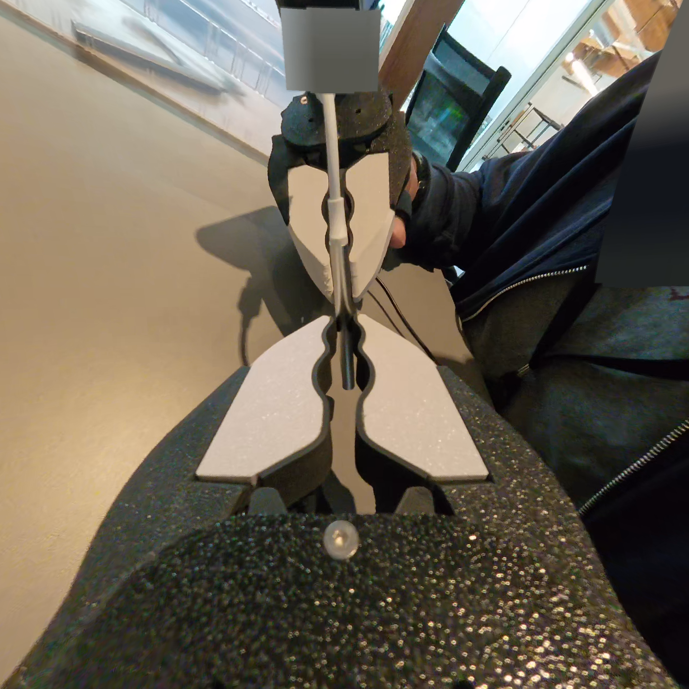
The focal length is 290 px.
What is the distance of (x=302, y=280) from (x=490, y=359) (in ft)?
0.728

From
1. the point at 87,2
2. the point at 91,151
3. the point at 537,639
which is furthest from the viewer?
the point at 87,2

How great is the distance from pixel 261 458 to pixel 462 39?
4.636m

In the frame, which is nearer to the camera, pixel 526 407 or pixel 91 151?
pixel 91 151

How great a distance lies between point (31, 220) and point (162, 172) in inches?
4.05

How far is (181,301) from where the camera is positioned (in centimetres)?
17.4

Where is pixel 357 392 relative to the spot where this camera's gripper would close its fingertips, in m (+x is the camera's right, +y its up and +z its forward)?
(0.010, -0.046, 0.065)

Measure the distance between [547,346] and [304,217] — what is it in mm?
240

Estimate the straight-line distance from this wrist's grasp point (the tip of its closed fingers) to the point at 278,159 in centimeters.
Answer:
12.8

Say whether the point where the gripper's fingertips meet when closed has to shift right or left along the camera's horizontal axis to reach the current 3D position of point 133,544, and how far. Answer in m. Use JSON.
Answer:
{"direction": "left", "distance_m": 0.037}

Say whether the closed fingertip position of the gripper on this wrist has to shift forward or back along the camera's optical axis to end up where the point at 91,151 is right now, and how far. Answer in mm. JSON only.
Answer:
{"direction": "forward", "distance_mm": 57}

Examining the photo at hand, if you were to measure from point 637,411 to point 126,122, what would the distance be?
0.442 metres

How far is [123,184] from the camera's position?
0.653 feet

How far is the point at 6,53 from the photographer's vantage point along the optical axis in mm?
207

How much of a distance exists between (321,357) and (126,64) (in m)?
0.377

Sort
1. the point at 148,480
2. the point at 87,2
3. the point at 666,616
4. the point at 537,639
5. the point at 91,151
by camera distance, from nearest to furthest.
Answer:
the point at 537,639 → the point at 148,480 → the point at 666,616 → the point at 91,151 → the point at 87,2

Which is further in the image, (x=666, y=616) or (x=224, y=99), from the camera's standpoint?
(x=224, y=99)

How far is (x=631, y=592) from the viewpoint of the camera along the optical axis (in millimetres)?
179

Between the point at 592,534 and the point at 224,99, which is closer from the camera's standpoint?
the point at 592,534

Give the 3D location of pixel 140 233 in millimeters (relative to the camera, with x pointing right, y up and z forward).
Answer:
(-130, 71, 184)

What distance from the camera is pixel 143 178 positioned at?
21.2 cm

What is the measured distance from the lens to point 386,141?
179 millimetres

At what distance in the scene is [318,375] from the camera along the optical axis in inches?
3.73

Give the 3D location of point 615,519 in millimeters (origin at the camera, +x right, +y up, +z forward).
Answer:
(182, -117, 194)

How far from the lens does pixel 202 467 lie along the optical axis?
2.52 inches

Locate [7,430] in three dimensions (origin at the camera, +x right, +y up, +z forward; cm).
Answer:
(-12.5, -3.2, 10.7)

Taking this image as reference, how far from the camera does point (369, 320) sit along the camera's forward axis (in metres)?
0.120
